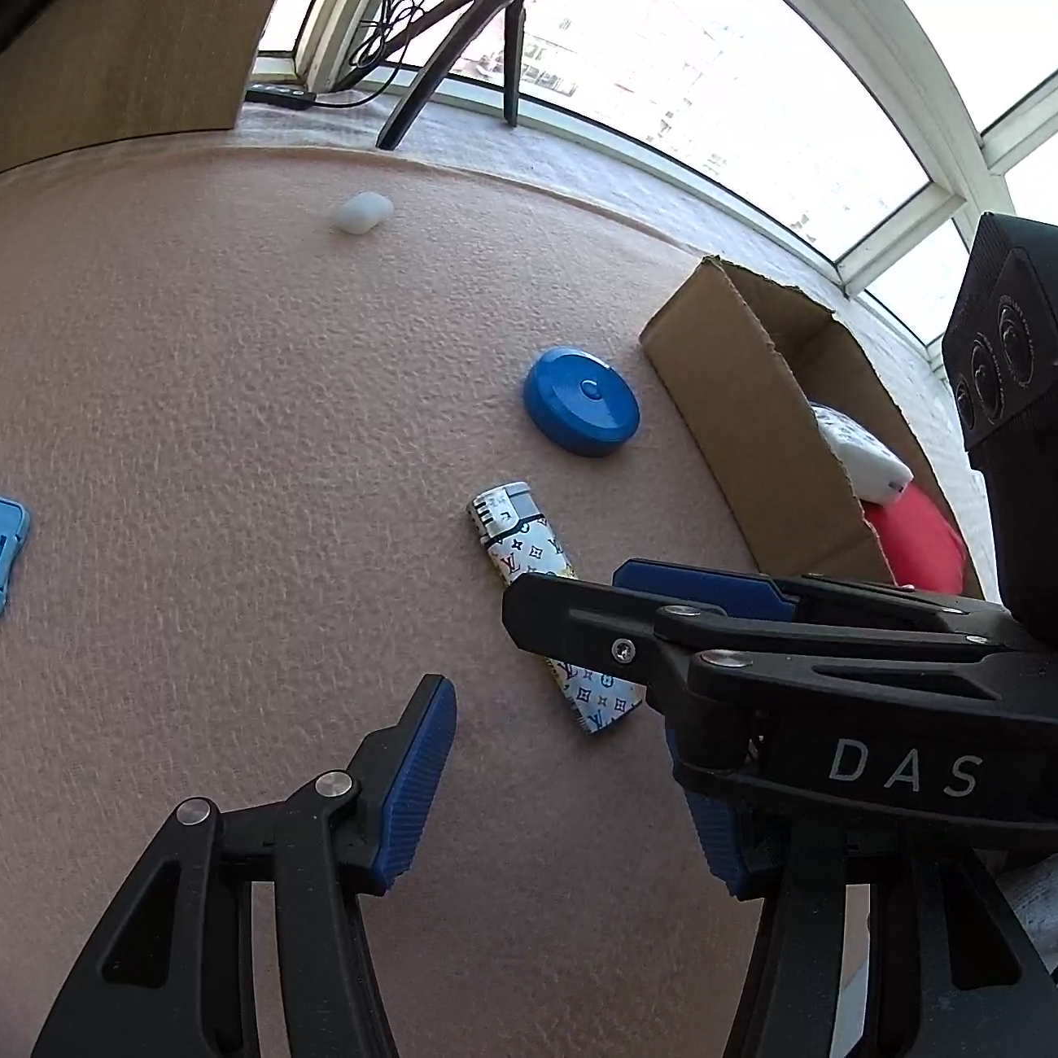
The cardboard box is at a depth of 7.9 in.
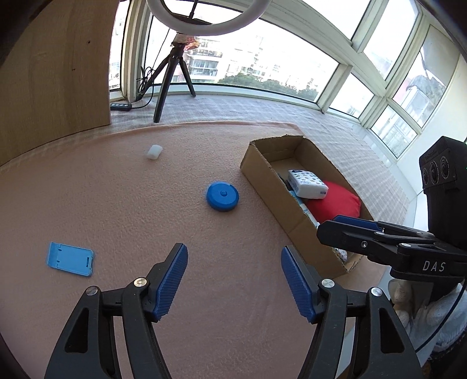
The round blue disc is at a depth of 10.7 in.
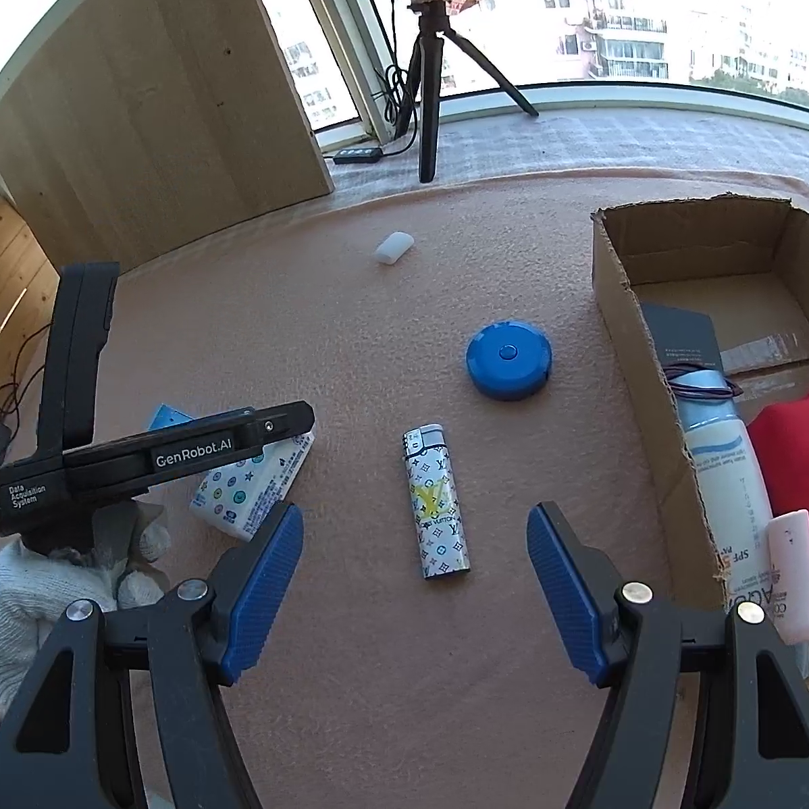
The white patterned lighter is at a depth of 7.5 in.
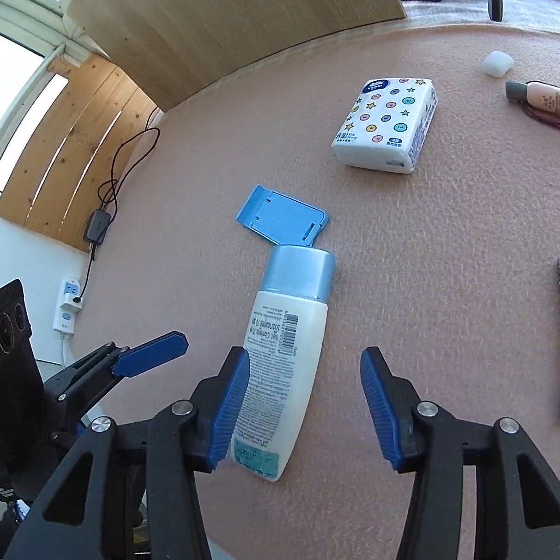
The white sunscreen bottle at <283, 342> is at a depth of 5.9 in.
